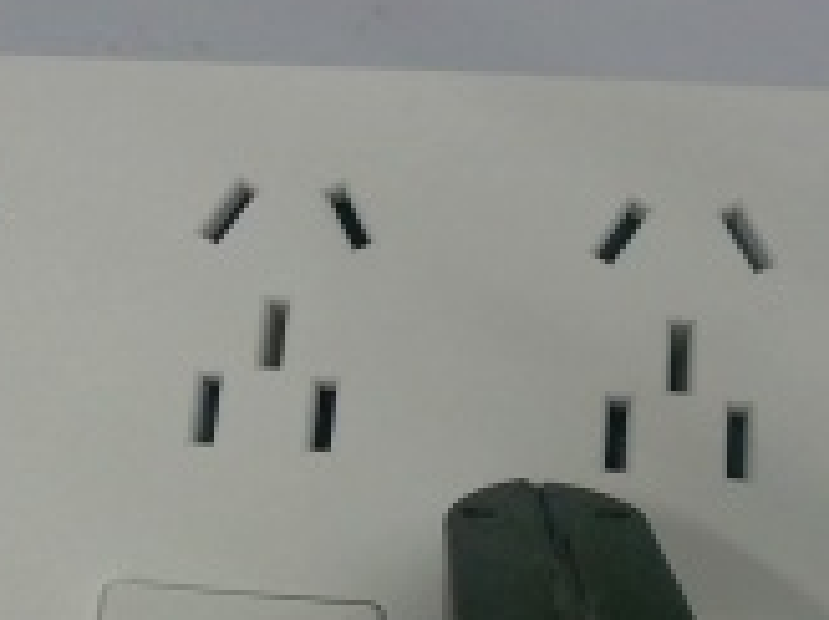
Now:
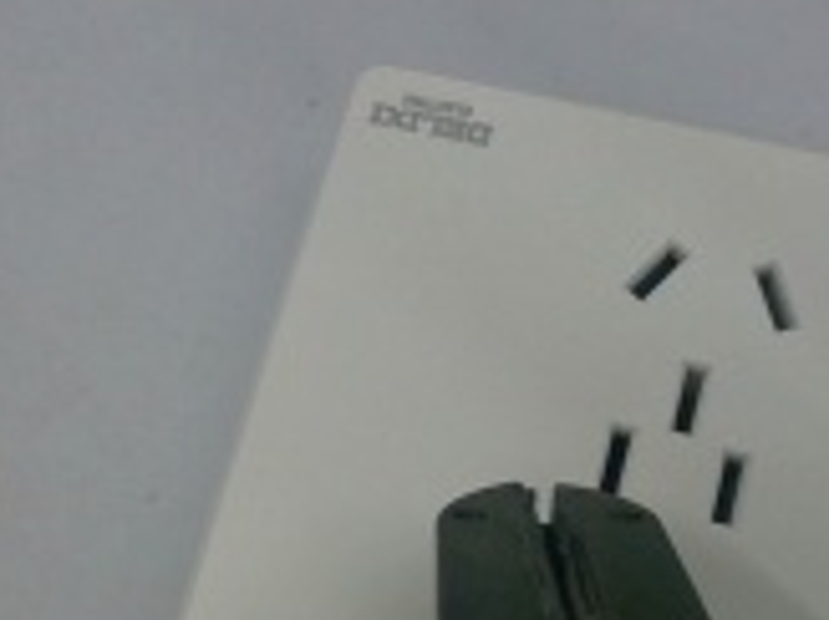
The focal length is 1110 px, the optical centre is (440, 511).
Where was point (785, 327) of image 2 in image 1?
out of view
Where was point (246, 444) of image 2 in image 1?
out of view
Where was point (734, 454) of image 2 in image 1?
out of view
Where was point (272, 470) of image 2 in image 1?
out of view
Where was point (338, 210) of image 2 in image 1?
out of view
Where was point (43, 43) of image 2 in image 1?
out of view
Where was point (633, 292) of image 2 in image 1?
out of view
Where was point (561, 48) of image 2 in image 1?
out of view
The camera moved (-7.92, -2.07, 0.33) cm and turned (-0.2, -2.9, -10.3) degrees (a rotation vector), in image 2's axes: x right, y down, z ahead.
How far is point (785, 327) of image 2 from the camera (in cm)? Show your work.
Same point in image 1: out of view, so can't triangulate
Depth ~ 12.6 cm
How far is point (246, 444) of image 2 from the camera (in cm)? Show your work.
Same point in image 1: out of view, so can't triangulate
Depth ~ 12.7 cm
